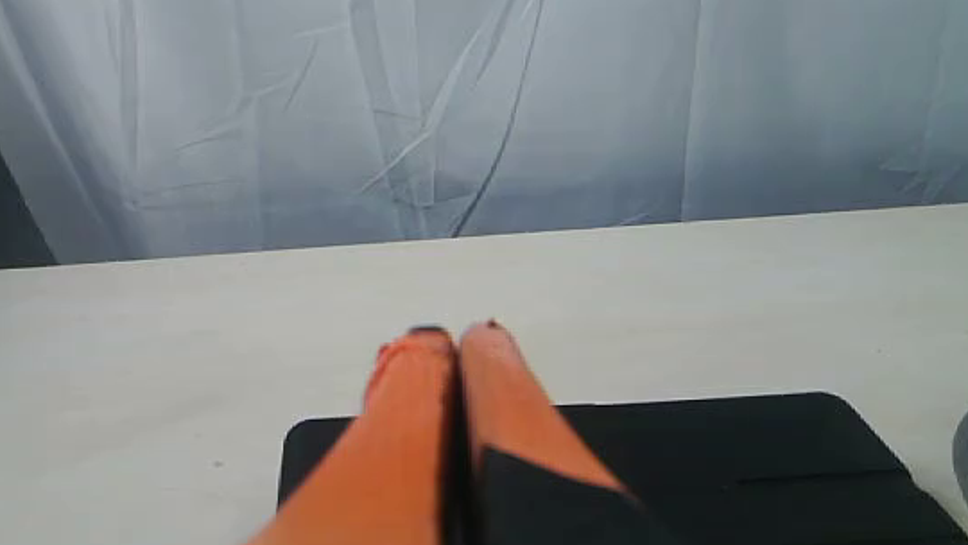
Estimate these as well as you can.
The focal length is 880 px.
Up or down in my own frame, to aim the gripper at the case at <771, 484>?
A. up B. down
B
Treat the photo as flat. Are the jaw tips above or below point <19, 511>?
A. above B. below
A
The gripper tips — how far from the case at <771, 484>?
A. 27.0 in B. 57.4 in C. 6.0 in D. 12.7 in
D
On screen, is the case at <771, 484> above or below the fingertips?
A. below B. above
A
